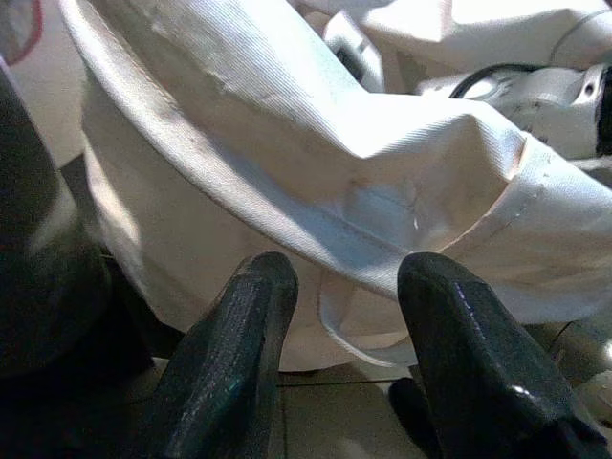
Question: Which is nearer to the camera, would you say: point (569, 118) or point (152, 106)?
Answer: point (152, 106)

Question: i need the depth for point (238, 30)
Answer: Close to 10.9 centimeters.

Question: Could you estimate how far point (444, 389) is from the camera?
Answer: 7.4 centimeters, roughly.

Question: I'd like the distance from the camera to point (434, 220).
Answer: The depth is 13.0 centimeters.

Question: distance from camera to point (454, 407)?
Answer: Maybe 7.0 centimeters.

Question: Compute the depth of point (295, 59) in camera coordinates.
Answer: Roughly 11.0 centimeters.

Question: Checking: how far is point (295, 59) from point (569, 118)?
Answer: 19.7 centimeters or so.

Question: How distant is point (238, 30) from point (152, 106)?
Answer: About 4.4 centimeters apart.

